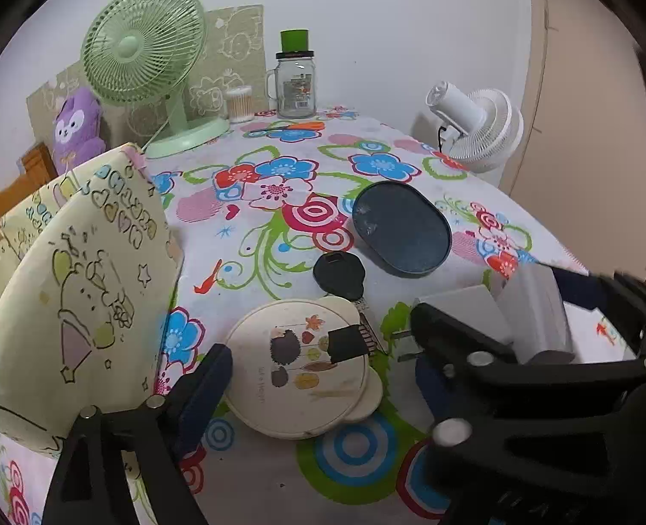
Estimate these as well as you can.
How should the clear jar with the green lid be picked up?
Grip its body gently, keeping it upright.

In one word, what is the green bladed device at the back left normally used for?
Cooling

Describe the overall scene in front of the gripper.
A table with a colourful floral cloth holds a dark oval dish, a round pale board or coaster with printed pictures, and a clear jar with a green lid. A green fan and a smaller white fan stand toward the back, with a purple toy and a cream fabric item with cartoon drawings on the left. Black gripper parts show at the lower edges.

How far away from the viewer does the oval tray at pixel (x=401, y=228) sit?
16.7 centimeters.

